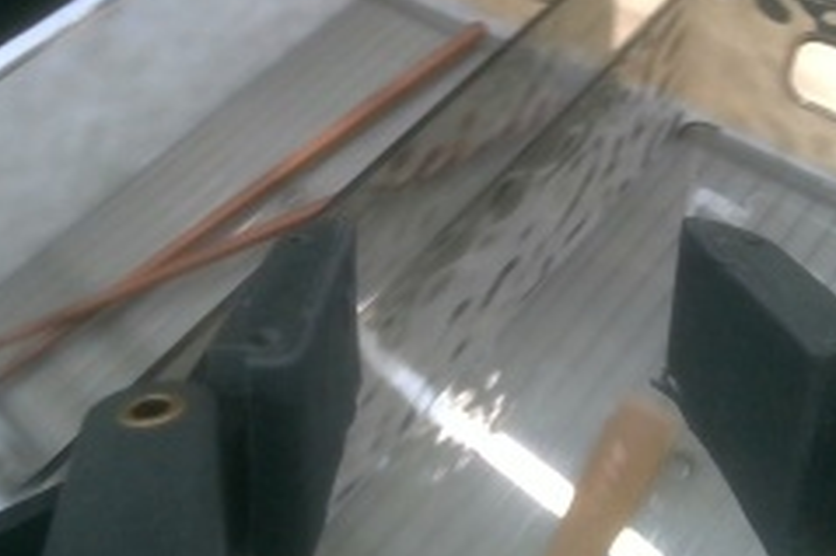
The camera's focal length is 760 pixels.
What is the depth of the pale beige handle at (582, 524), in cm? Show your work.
Real size ≈ 1.7 cm
Edge pixels: (565, 515), (614, 541)
Apparent size = √((614 - 565)² + (541 - 515)²) = 55 px
Depth = focal length × real size / apparent size = 760 × 1.7 / 55 = 23.5 cm
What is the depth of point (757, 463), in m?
0.079
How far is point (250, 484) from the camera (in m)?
0.071
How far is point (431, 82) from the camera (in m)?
0.348
